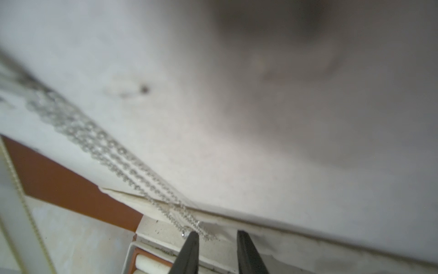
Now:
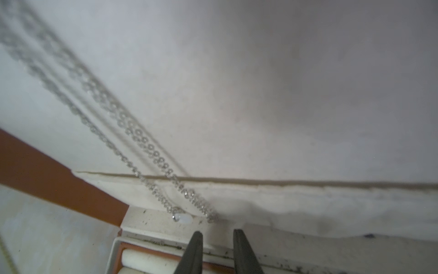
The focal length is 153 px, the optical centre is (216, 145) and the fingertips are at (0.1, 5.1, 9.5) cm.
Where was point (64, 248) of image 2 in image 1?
[84, 240]
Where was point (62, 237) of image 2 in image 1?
[82, 229]
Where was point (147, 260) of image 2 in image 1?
[157, 267]
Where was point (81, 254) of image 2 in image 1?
[99, 247]
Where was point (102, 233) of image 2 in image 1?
[117, 230]
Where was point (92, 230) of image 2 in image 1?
[108, 226]
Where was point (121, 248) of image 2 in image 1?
[135, 253]
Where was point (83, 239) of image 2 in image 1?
[101, 233]
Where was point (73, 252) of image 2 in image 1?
[92, 244]
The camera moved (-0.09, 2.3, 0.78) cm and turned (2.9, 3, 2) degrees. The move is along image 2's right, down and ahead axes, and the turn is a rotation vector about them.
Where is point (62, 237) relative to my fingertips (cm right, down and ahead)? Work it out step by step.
Match in image 1: (82, 229)
Lens distortion: small
With the camera's turn undone = (82, 229) rotated by (-2.9, -3, -2) degrees = (66, 249)
Disparity in y = 249 - 237 = 12 px
Pixels from centre = 249 - 145 = 104 px
Depth = (focal length * move down - pixels from centre * move ahead) / disparity = (153 * 2.3 - 104 * 0.78) / 12 = (351.9 - 81.12) / 12 = 270.78 / 12 = 22.6 cm
Right of the camera: about -23.0 cm
Down from the camera: about 12.5 cm
From the fingertips = (right, down, depth) - fingertips = (-23.0, 12.5, 22.6) - (0.1, 5.1, 9.5) = (-23.1, 7.4, 13.1) cm
Is that point where the fingertips would close? no
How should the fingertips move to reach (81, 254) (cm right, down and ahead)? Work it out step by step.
Match in image 1: (99, 247)
Lens distortion: small, but non-square pixels can throw off triangulation
Depth by eye: about 20.1 cm
Right of the camera: about -17.9 cm
Down from the camera: about 13.3 cm
From the fingertips = (right, down, depth) - fingertips = (-17.9, 13.3, 20.1) - (0.1, 5.1, 9.5) = (-18.0, 8.2, 10.6) cm
Is that point where the fingertips would close? no
